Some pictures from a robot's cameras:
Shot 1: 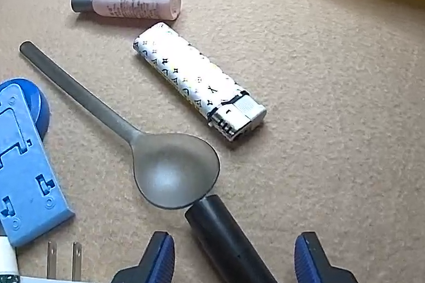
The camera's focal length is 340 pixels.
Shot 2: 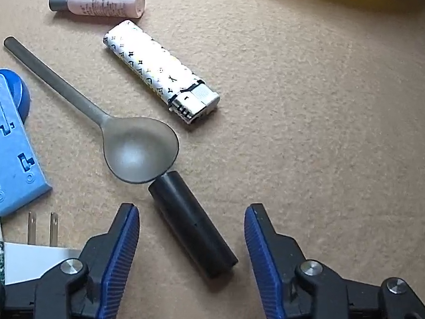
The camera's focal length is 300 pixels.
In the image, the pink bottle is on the left.
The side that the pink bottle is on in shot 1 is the left.
